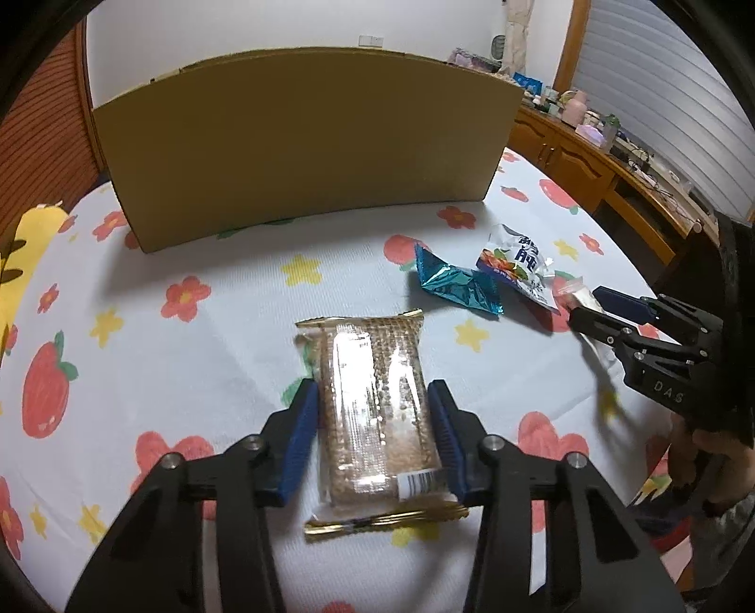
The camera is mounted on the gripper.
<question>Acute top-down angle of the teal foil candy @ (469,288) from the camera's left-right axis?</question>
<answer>5°.</answer>
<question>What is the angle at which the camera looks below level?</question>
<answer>52°.</answer>
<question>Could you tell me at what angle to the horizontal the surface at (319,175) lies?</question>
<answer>86°.</answer>
